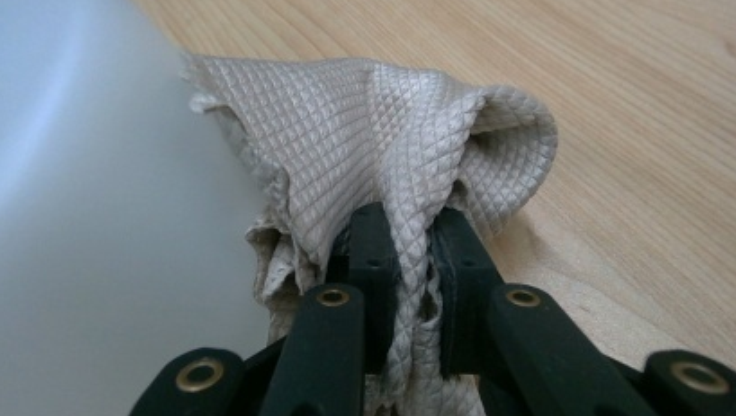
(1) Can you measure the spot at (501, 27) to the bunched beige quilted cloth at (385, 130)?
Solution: 11.7 cm
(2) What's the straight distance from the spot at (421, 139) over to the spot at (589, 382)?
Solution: 5.9 cm
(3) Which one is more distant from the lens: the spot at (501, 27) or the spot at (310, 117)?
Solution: the spot at (501, 27)
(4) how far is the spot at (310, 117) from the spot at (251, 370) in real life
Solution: 5.6 cm
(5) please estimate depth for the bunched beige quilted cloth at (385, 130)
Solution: 10.7 cm
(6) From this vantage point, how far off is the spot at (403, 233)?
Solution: 8.5 cm
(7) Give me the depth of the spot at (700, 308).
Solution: 11.3 cm
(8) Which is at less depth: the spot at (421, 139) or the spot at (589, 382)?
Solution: the spot at (589, 382)
